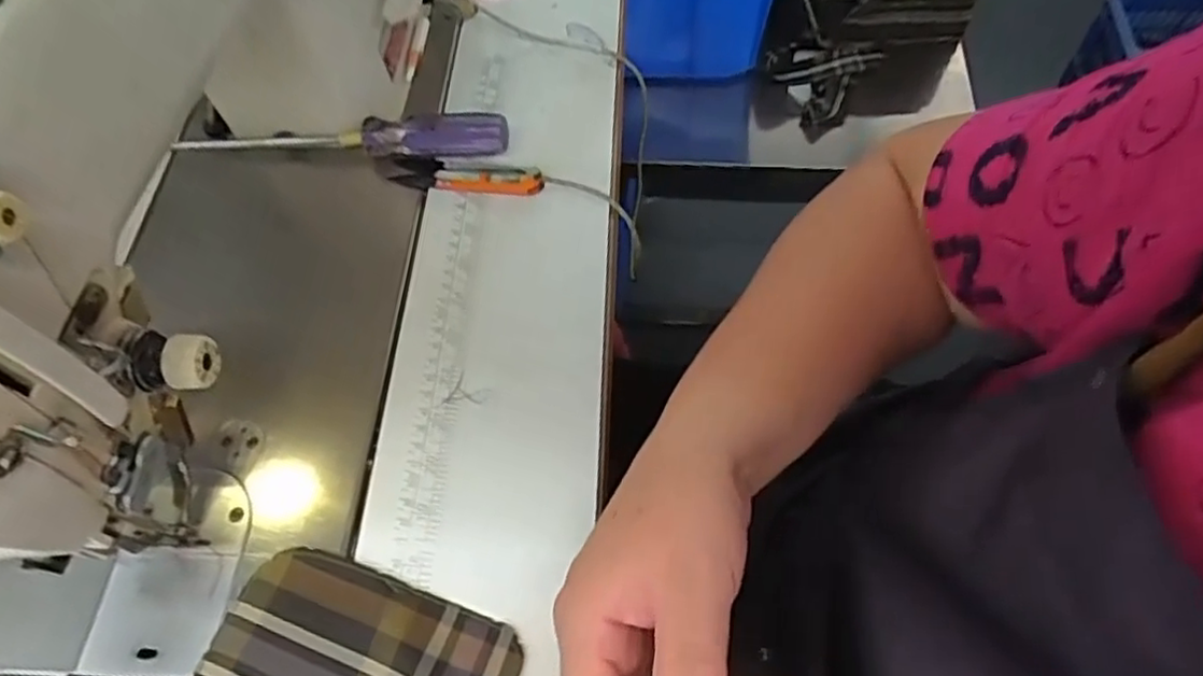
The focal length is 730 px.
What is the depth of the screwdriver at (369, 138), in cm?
47.0
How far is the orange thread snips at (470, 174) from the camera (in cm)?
46.7
